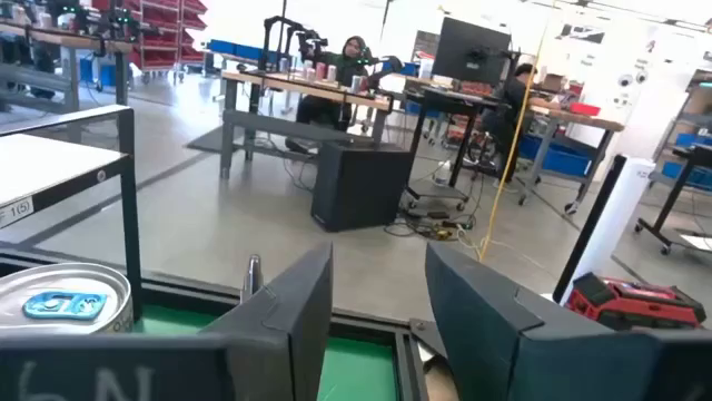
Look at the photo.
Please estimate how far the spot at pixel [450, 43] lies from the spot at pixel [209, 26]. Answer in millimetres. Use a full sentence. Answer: The vector from the spot at pixel [450, 43] to the spot at pixel [209, 26] has a length of 2892 mm.
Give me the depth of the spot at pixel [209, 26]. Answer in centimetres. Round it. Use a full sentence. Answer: From where the picture was taken, the spot at pixel [209, 26] is about 412 cm away.
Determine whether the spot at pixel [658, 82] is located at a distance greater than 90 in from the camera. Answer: yes
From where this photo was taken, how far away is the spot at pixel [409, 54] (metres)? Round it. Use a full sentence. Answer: The z-distance from the camera to the spot at pixel [409, 54] is 4.02 m.
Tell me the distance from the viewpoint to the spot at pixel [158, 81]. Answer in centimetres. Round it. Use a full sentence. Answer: Seen from the camera, the spot at pixel [158, 81] lies at a depth of 533 cm.
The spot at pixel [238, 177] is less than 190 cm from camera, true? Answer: no
